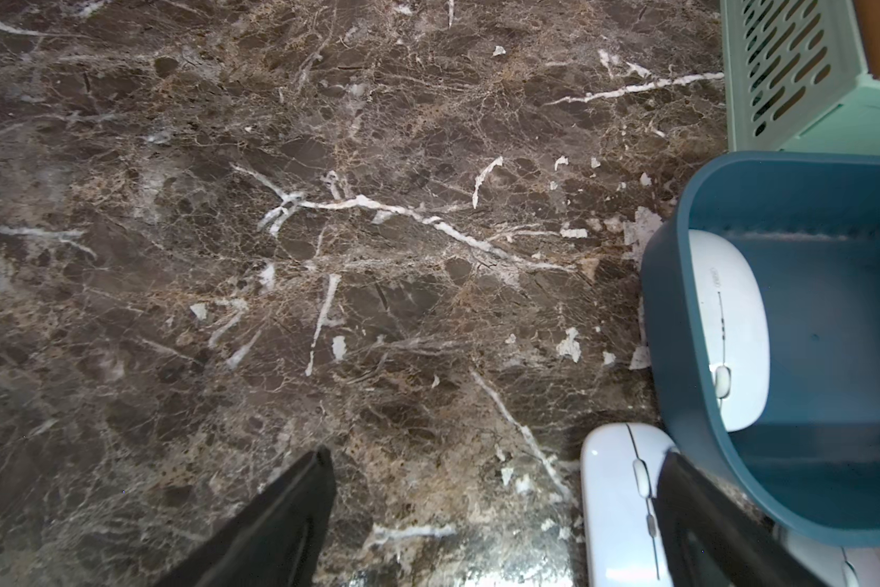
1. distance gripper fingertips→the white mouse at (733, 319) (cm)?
16.1
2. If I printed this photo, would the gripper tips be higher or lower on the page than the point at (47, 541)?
higher
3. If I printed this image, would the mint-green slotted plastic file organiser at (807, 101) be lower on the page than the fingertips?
no
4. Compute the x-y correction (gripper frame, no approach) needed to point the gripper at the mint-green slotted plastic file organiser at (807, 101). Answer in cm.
right: 18.2 / up: 7.6
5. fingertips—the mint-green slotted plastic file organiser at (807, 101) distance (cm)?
25.5
